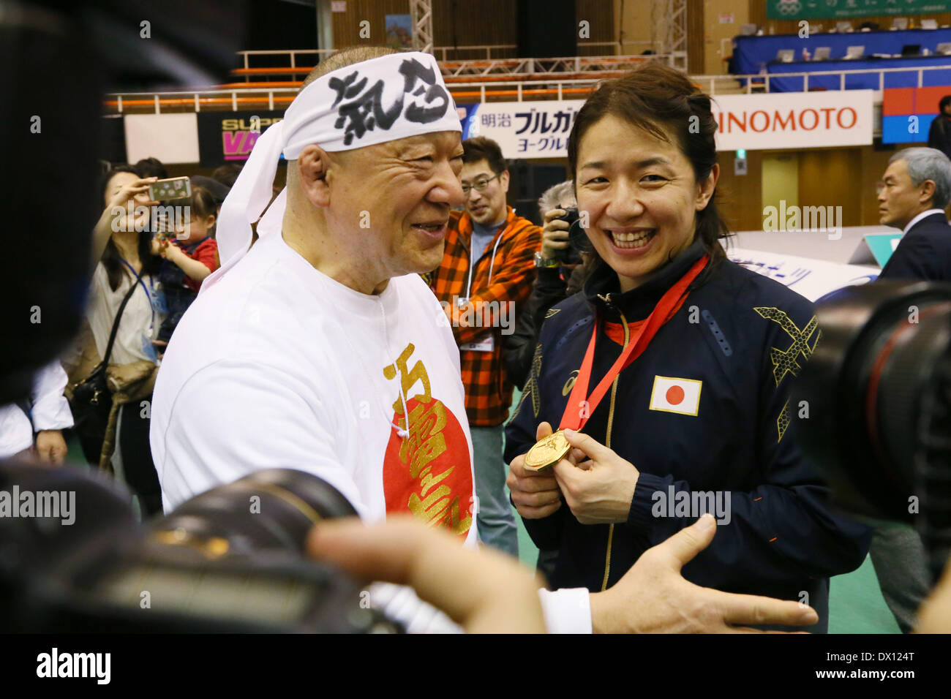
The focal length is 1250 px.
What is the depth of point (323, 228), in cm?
129.4
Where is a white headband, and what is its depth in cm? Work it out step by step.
Location: (335, 129)
Endpoints: (205, 284), (436, 62)
Size in the image = sqrt((436 - 205)^2 + (284 - 62)^2) = 320 px
Actual size: about 33.6 cm
Depth = focal length * actual size / size in the image = 1250 * 33.6 / 320 = 131.2 cm
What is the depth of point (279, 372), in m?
1.137
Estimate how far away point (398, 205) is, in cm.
129.7
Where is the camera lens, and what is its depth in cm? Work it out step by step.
Location: (255, 512)
Endpoints: (152, 530), (344, 499)
Size in the image = sqrt((344 - 152)^2 + (530 - 499)^2) = 194 px
Actual size: about 11.1 cm
Depth = focal length * actual size / size in the image = 1250 * 11.1 / 194 = 71.5 cm
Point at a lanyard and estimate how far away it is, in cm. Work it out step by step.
Location: (627, 354)
Endpoints: (558, 428), (707, 257)
Size in the image = sqrt((707 - 558)^2 + (428 - 257)^2) = 227 px
Actual size: about 24.1 cm
Depth = focal length * actual size / size in the image = 1250 * 24.1 / 227 = 132.7 cm
